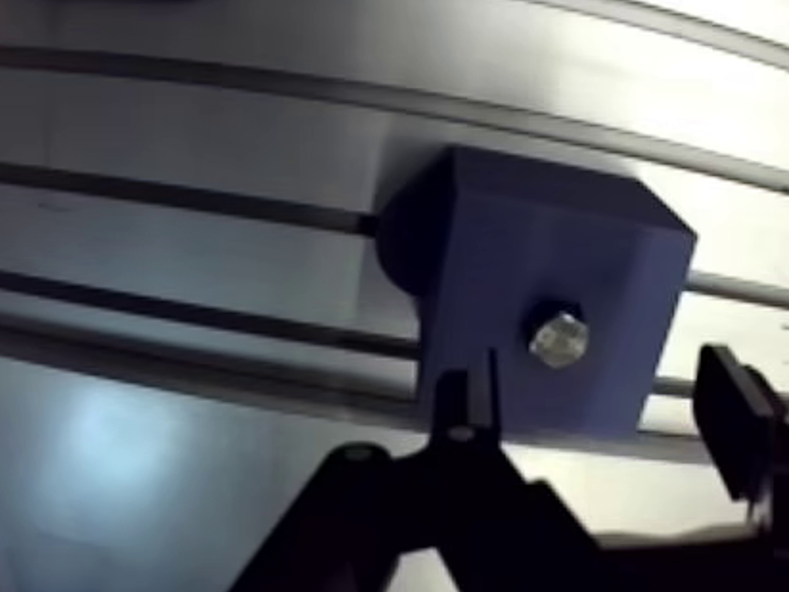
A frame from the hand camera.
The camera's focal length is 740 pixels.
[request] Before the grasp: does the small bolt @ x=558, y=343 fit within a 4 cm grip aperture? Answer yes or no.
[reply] yes
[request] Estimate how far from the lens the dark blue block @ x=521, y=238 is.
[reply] 21.1 cm
